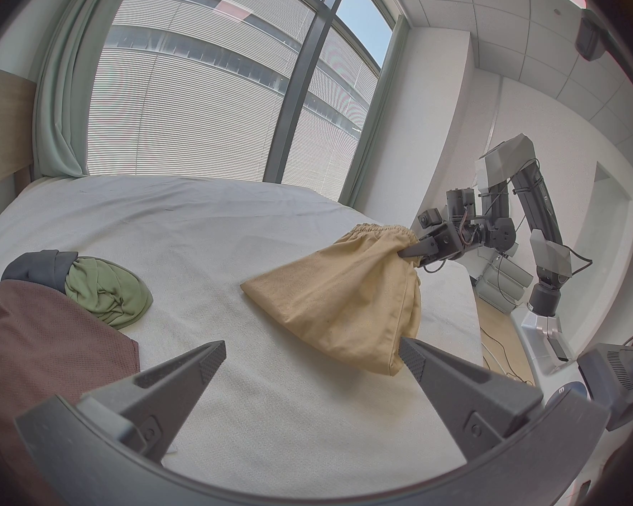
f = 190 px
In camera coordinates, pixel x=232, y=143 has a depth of 111.9 cm.
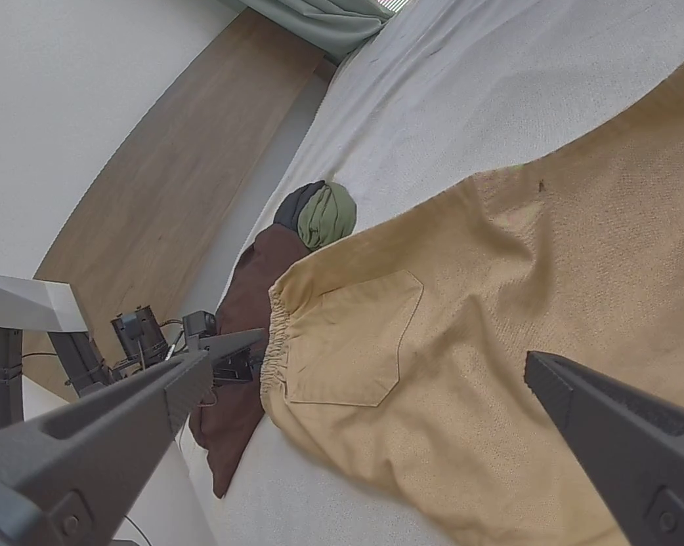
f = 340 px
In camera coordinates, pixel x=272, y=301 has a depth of 42.7 cm.
